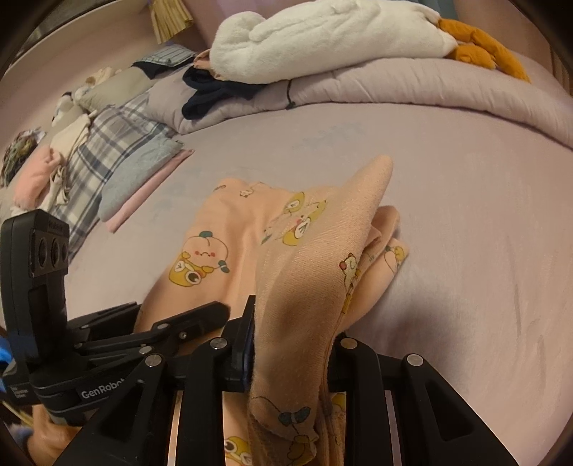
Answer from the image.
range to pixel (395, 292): 0.109 m
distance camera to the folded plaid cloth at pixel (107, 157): 0.418 m
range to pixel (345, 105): 0.289 m
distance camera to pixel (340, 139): 0.224 m
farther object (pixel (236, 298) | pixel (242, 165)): Pixel (242, 165)
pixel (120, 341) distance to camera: 0.074 m
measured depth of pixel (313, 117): 0.292 m
